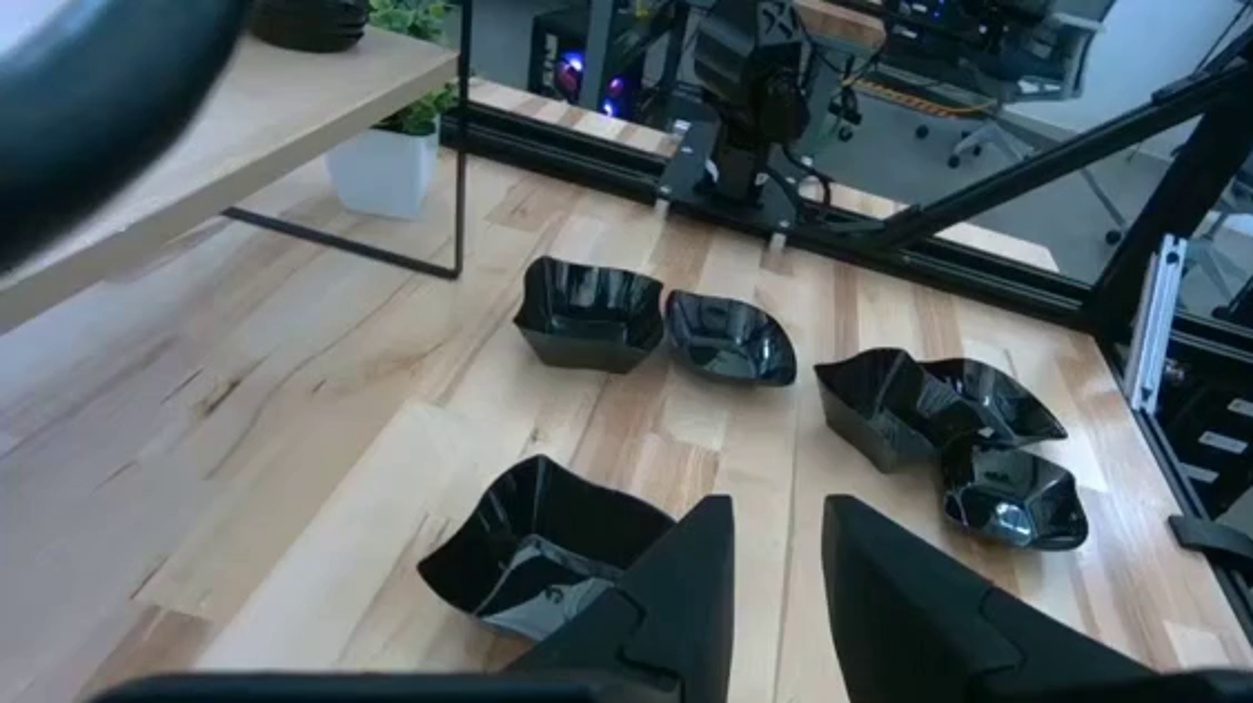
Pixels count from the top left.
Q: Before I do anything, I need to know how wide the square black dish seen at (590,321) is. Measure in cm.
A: 9.0 cm.
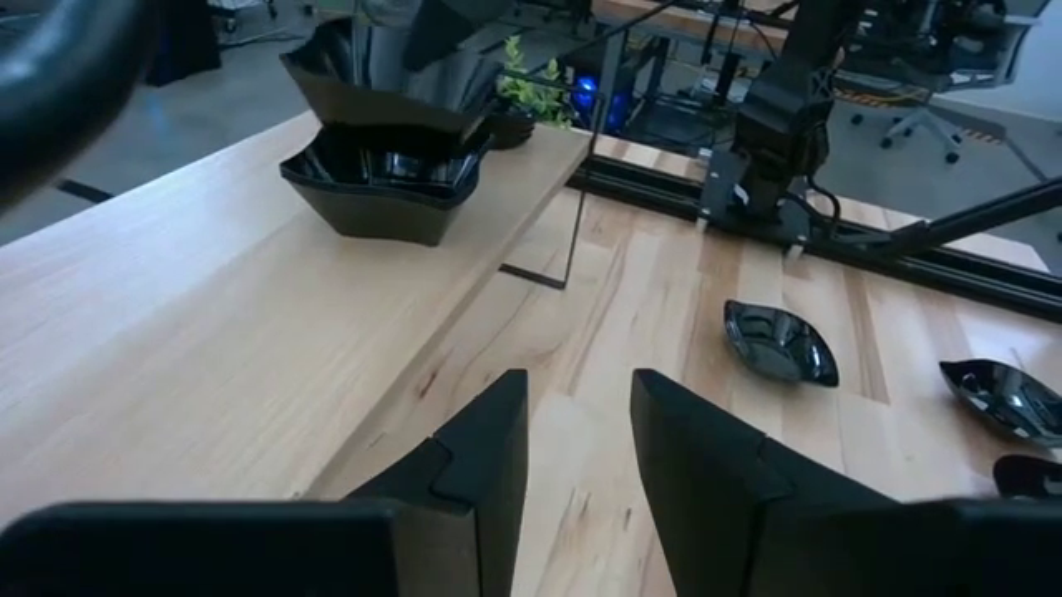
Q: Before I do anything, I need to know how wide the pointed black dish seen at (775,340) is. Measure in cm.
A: 8.2 cm.
